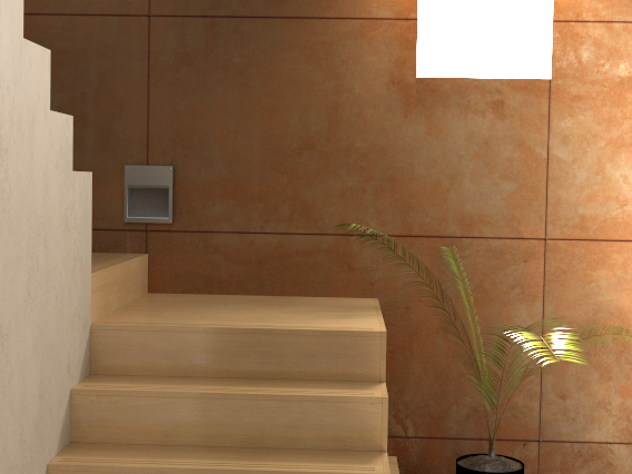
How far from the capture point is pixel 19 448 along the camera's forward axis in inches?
109

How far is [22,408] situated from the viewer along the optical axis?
278 centimetres

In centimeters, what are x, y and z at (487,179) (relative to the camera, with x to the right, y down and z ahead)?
(77, -26, 443)

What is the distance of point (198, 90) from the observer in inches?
175

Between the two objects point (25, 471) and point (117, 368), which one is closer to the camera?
point (25, 471)

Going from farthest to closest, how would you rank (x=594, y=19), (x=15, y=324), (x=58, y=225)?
(x=594, y=19)
(x=58, y=225)
(x=15, y=324)

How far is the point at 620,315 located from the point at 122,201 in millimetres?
2305

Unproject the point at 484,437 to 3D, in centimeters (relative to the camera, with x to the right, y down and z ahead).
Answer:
(76, 91, 449)

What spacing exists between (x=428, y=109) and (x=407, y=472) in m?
1.65

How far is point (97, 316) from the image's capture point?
360cm

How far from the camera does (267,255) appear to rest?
176 inches

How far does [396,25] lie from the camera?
4408 mm

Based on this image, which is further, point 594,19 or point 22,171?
point 594,19

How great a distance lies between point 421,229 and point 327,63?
86 cm

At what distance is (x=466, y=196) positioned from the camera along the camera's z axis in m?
4.44

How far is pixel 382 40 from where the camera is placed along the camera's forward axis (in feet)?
14.5

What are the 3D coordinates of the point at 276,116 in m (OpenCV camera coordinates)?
(-0.18, -0.55, 4.45)

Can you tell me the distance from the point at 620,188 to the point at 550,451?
1226mm

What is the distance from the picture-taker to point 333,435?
10.7 feet

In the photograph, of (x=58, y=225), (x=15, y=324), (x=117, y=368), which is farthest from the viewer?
(x=117, y=368)

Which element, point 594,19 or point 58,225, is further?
point 594,19

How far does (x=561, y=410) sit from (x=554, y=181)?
1031 millimetres

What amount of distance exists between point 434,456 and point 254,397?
153 centimetres
